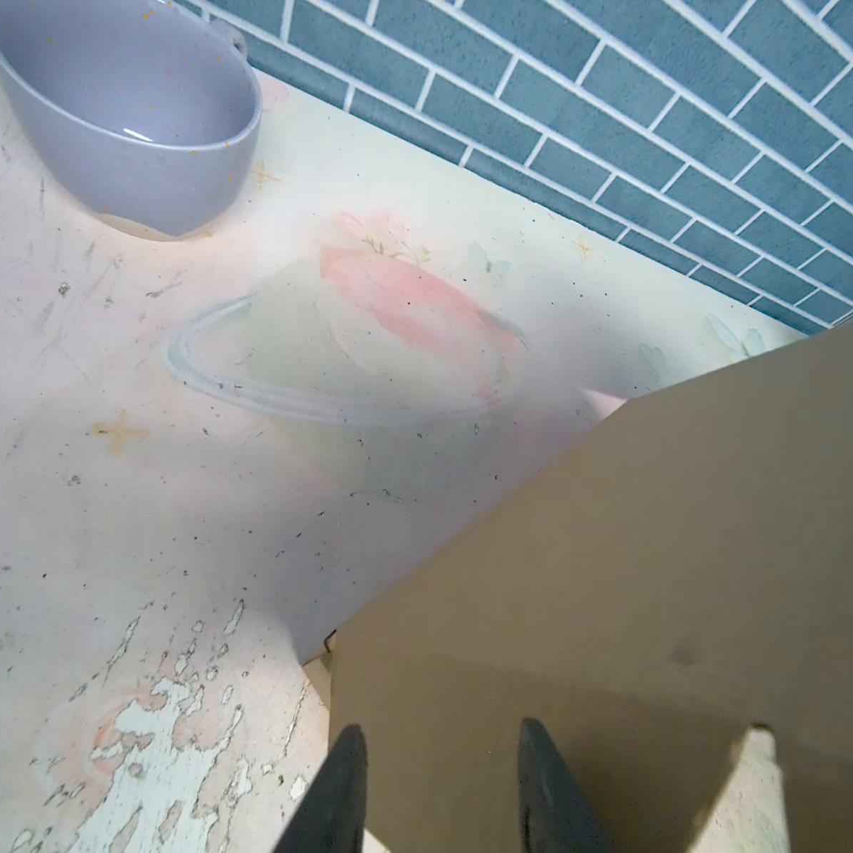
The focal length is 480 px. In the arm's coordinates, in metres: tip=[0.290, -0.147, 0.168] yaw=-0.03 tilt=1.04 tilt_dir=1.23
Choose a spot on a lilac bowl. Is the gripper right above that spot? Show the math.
Lilac bowl: at (129, 110)
Spot straight below the gripper: (278, 731)
Offset right in the image: about -0.146 m
Offset up in the image: about 0.331 m
Image right, in the arm's axes = (cos(yaw), sin(yaw)) = (cos(-0.03), sin(-0.03)) = (1.000, -0.030)
Image up, in the arm's axes = (-sin(yaw), cos(yaw)) = (0.030, 1.000)
Move = offset right * image right + offset up * image up = -0.146 * (1.000, -0.030) + 0.331 * (0.030, 1.000) = (-0.136, 0.335) m
Goal = tip + move = (0.290, -0.147) + (-0.136, 0.335) = (0.154, 0.188) m
Length of the move = sqrt((-0.136)^2 + 0.335^2) = 0.362 m
Lined up (within 0.02 m)? 0.362 >= 0.02, so no
